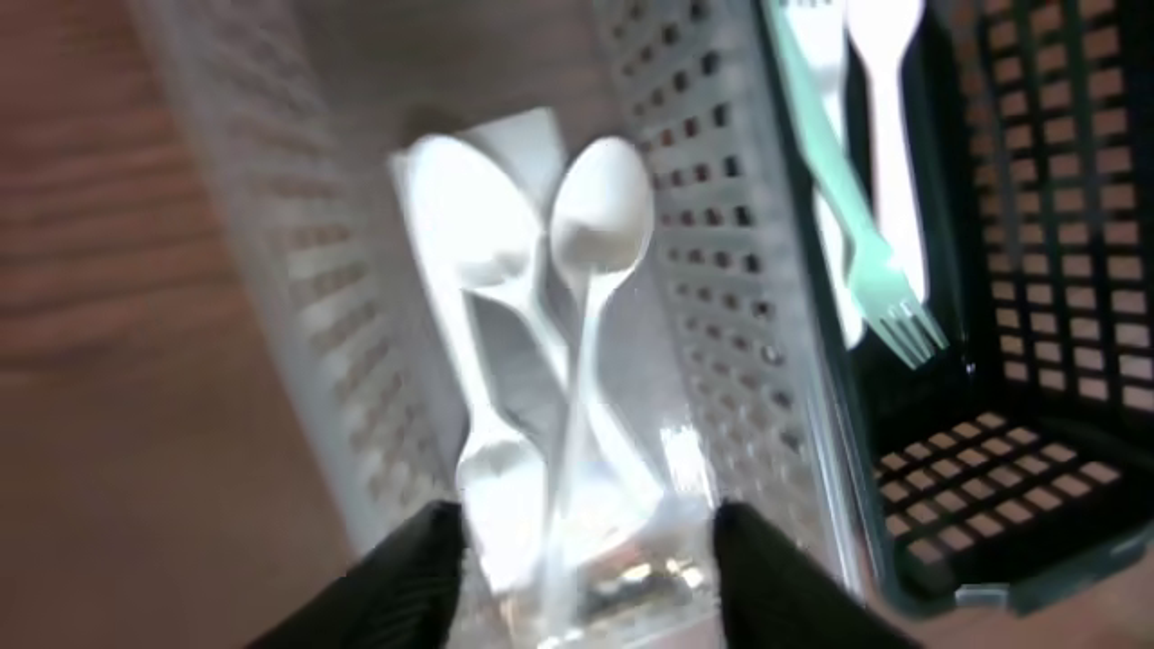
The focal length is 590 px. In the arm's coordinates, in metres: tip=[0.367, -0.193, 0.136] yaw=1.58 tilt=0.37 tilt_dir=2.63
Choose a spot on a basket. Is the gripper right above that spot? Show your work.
Basket: pixel (1046, 271)
Spot straight below the gripper: (509, 364)
Error right in the image ≈ 0.202 m
Error up in the image ≈ 0.039 m
Image right, in the arm's axes = (cos(yaw), sin(yaw)) = (cos(1.58), sin(1.58)) = (-0.009, 1.000)
Image up, in the arm's axes = (-sin(yaw), cos(yaw)) = (-1.000, -0.009)
Move = error right * image right + error up * image up = 0.202 * (-0.009, 1.000) + 0.039 * (-1.000, -0.009) = (-0.041, 0.202) m
Target = tip + move = (0.367, -0.193) + (-0.041, 0.202) = (0.326, 0.009) m
Distance to move = sqrt((-0.041)^2 + 0.202^2) = 0.206 m
Lined up (within 0.02 m)? 0.206 >= 0.02, so no
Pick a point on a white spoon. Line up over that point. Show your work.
White spoon: pixel (599, 201)
Spot straight below the gripper: (509, 364)
Error right in the image ≈ 0.032 m
Error up in the image ≈ 0.062 m
Image right, in the arm's axes = (cos(yaw), sin(yaw)) = (cos(1.58), sin(1.58)) = (-0.009, 1.000)
Image up, in the arm's axes = (-sin(yaw), cos(yaw)) = (-1.000, -0.009)
Move = error right * image right + error up * image up = 0.032 * (-0.009, 1.000) + 0.062 * (-1.000, -0.009) = (-0.062, 0.031) m
Target = tip + move = (0.367, -0.193) + (-0.062, 0.031) = (0.305, -0.162) m
Distance to move = sqrt((-0.062)^2 + 0.031^2) = 0.069 m
Lined up already (within 0.02 m)? 0.069 >= 0.02, so no
